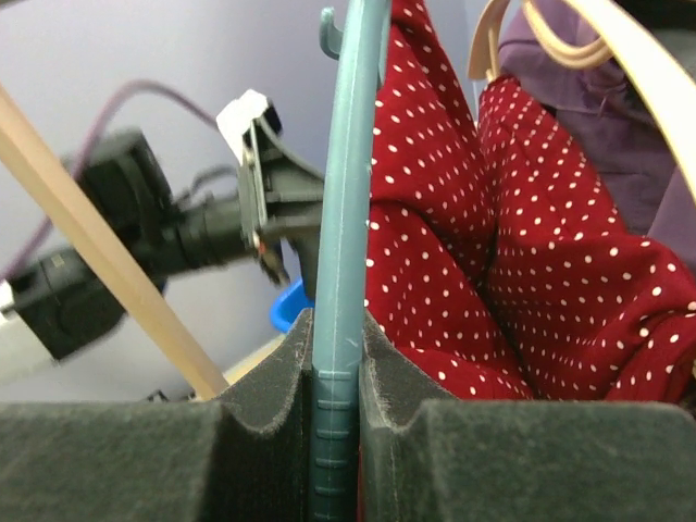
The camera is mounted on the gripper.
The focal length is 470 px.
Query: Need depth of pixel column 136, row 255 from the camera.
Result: 36.2 cm
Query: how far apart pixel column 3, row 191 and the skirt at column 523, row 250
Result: 60.3 cm
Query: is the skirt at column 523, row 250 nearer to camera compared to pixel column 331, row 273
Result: no
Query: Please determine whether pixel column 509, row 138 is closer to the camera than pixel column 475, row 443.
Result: no
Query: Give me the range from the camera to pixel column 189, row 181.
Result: 67.1 cm
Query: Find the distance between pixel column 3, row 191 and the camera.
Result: 56.1 cm
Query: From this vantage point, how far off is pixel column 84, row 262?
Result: 34.3 cm
